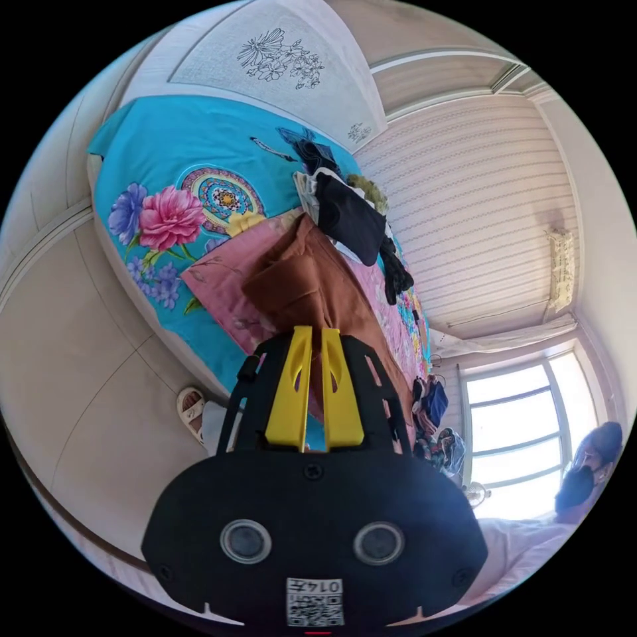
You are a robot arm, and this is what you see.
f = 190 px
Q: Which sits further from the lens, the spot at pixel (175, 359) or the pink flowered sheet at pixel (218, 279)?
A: The spot at pixel (175, 359) sits farther back.
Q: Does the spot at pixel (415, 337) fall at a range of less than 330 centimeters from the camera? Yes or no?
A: yes
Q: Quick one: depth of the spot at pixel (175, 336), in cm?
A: Close to 29.3 centimeters.
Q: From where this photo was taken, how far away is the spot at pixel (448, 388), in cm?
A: It's about 218.9 centimeters away.
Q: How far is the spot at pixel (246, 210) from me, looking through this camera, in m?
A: Roughly 0.367 meters.
